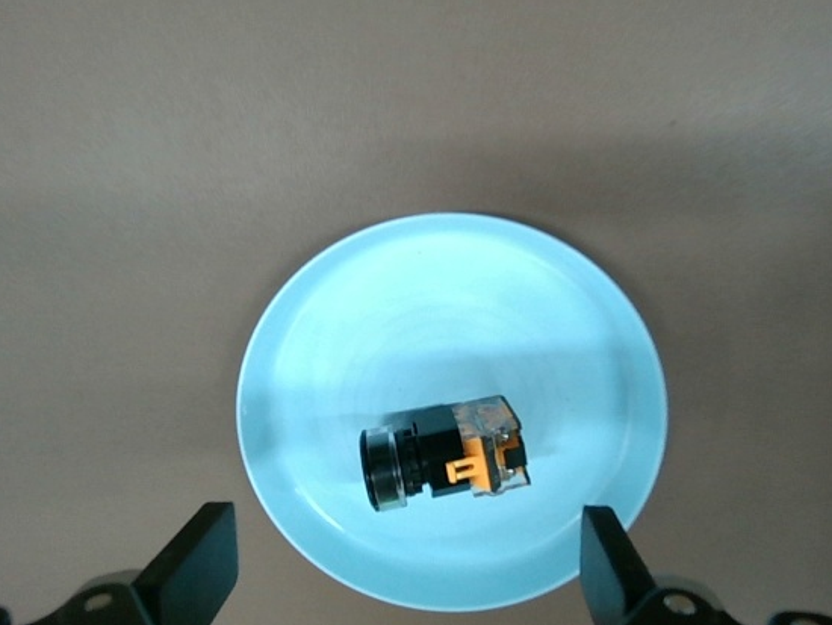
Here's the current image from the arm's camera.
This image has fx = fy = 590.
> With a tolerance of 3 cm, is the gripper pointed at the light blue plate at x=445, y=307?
No
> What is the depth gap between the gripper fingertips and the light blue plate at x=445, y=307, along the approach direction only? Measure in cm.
Approx. 9.5 cm
